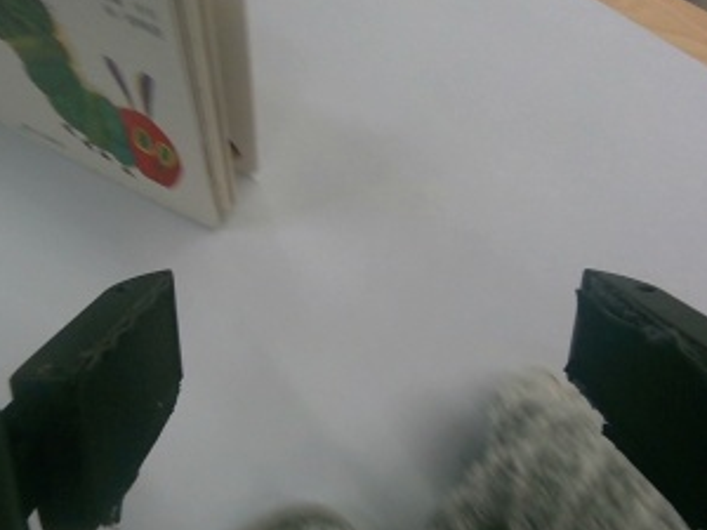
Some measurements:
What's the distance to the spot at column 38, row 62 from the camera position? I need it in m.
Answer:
Approx. 0.190m
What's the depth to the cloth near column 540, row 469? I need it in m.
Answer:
Approx. 0.171m
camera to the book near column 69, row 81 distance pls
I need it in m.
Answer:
Approx. 0.190m
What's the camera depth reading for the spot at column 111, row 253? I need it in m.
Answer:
Approx. 0.217m
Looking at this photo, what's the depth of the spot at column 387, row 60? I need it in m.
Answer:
Approx. 0.294m
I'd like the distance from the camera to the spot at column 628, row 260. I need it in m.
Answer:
Approx. 0.245m
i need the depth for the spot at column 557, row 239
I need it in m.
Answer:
Approx. 0.247m
